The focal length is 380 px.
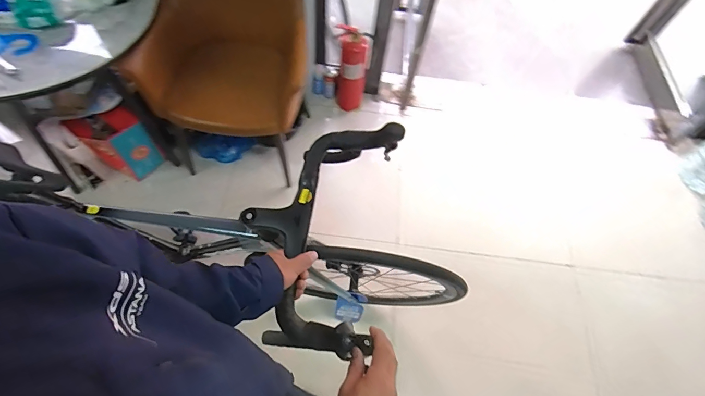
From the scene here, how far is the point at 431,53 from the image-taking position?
2044 millimetres

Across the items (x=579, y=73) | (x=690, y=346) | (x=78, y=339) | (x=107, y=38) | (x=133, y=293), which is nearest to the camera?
(x=78, y=339)

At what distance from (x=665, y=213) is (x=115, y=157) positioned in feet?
7.933

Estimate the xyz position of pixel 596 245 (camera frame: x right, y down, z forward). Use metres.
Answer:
(1.077, 0.208, 1.678)

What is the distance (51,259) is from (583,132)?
2.231m

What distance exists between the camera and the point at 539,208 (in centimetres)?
175.4

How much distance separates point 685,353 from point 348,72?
176.3cm

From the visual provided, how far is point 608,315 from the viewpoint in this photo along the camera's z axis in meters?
1.544

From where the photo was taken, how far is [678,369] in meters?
1.454

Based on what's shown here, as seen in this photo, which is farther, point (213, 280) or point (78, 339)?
point (213, 280)

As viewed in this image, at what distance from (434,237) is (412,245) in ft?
0.375

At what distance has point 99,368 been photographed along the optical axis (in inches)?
9.38

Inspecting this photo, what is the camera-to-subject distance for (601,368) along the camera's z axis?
144.9cm

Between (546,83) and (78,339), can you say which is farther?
(546,83)

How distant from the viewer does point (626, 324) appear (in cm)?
152.4

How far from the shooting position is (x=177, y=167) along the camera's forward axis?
67.07 inches

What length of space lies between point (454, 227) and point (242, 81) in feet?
3.518

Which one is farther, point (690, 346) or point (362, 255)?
point (690, 346)

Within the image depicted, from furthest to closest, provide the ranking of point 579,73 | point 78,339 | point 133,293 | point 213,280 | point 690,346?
point 579,73 → point 690,346 → point 213,280 → point 133,293 → point 78,339

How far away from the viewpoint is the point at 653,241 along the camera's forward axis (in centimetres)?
168.8

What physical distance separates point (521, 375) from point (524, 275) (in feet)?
1.287

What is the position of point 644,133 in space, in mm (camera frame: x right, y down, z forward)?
(1480, -329, 1926)

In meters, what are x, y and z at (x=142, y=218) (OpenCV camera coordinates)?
(-0.458, 0.044, 0.829)
